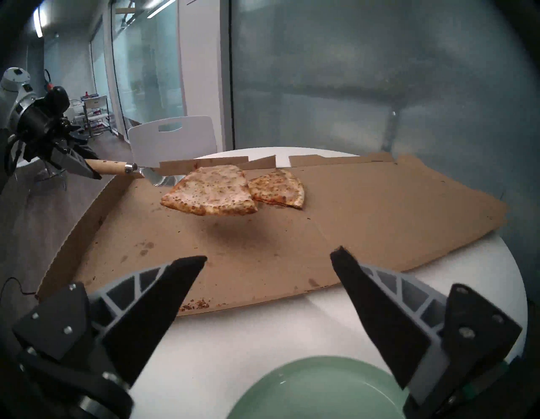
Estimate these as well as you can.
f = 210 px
Q: What is the true 3D distance from the spot at x=93, y=287 to the spot at x=382, y=93 in mm? Return JSON.
A: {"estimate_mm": 944}
Q: So how far is the spot at x=232, y=159 from the spot at x=100, y=31 in mm? Return JSON.
A: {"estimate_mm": 4688}
Q: depth of the spot at x=440, y=289
[mm] Return JSON.
A: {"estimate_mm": 256}
Q: Identify the one closer to the camera: the spot at x=232, y=159 or the spot at x=305, y=84. Return JSON.
A: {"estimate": "spot at x=232, y=159"}
Q: What's the depth to the spot at x=93, y=287 in mm? Return JSON.
A: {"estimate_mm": 247}
